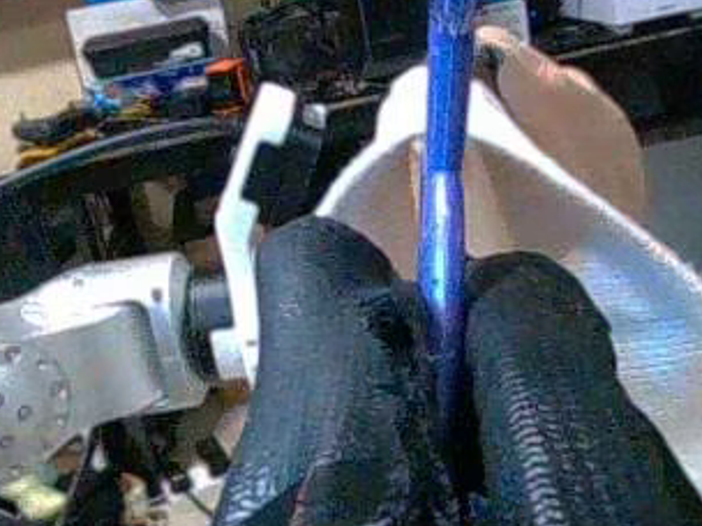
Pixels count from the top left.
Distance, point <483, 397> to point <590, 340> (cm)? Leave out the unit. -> 1.1
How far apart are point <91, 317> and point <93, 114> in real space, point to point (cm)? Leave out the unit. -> 125.6
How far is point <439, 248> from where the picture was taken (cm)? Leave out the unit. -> 9.1
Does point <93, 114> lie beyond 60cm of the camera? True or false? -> true
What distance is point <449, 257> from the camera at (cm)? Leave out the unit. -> 9.0
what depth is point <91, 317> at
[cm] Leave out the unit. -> 36.0
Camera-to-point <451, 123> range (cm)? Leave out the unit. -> 8.9
